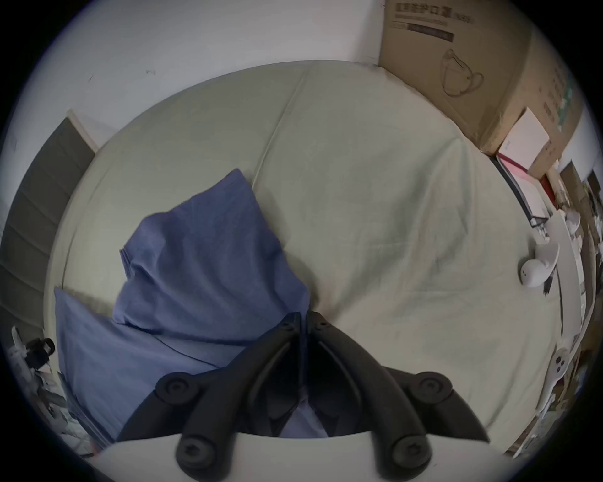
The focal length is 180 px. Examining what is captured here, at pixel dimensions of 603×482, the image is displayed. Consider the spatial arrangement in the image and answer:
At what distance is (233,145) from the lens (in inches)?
7.61

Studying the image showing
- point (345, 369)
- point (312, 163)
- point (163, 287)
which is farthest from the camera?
point (312, 163)

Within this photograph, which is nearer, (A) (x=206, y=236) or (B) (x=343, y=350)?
(B) (x=343, y=350)

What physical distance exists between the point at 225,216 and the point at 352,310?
0.410 ft

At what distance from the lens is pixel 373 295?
0.379ft

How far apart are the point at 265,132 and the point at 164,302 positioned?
0.219 m

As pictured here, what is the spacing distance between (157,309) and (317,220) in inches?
6.11

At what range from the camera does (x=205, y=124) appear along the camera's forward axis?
0.232 metres

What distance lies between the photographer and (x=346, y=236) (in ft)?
0.442

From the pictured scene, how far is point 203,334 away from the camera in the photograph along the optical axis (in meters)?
0.107

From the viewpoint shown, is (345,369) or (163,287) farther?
(163,287)

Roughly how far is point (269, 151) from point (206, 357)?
8.08 inches

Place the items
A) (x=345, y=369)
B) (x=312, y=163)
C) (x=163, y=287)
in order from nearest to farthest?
(x=345, y=369) → (x=163, y=287) → (x=312, y=163)

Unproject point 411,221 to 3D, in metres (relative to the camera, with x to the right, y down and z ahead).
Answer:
(0.096, -0.017, 0.136)

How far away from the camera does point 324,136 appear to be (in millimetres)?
188

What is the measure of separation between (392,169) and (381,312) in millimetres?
142

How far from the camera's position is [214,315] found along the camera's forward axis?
0.365 feet

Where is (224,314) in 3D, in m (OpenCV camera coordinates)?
(-0.055, 0.052, 0.112)

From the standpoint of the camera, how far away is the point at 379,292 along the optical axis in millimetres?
116

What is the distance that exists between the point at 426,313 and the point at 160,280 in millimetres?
213

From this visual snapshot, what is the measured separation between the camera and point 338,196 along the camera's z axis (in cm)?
15.0

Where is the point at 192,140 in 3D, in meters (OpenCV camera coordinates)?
(-0.169, -0.157, 0.215)

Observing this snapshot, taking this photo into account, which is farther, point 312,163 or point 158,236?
point 312,163
